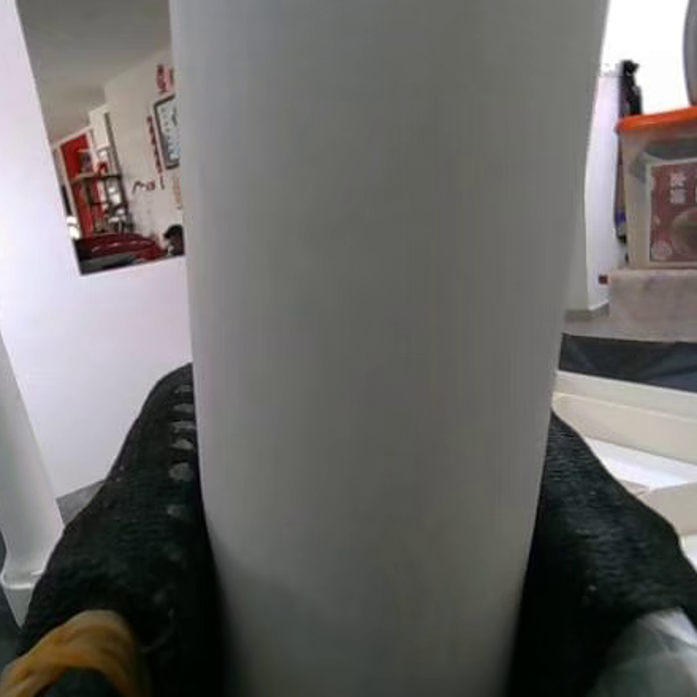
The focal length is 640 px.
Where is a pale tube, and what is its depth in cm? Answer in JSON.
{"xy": [382, 165], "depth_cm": 4.9}
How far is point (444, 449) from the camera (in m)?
0.052
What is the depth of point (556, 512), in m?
0.061
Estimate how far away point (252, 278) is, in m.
0.053
